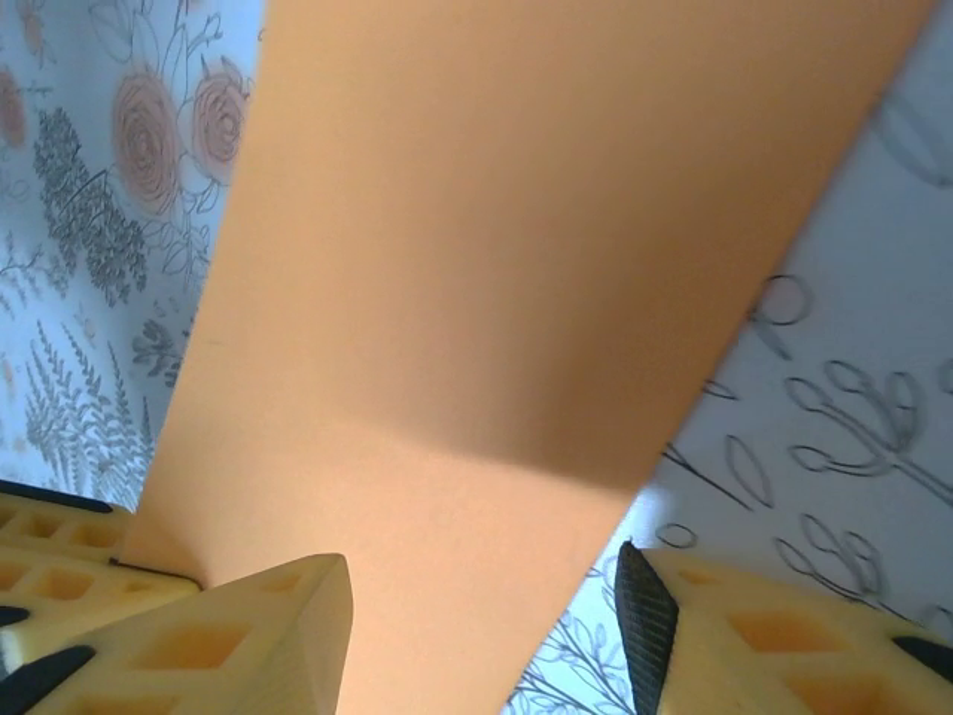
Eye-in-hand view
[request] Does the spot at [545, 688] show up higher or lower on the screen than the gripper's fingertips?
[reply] The spot at [545, 688] is lower in the picture.
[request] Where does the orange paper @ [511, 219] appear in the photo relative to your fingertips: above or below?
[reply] The orange paper @ [511, 219] appears above the fingertips in the photo.
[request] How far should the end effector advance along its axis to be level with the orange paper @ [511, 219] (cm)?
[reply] It's 2.8 cm.
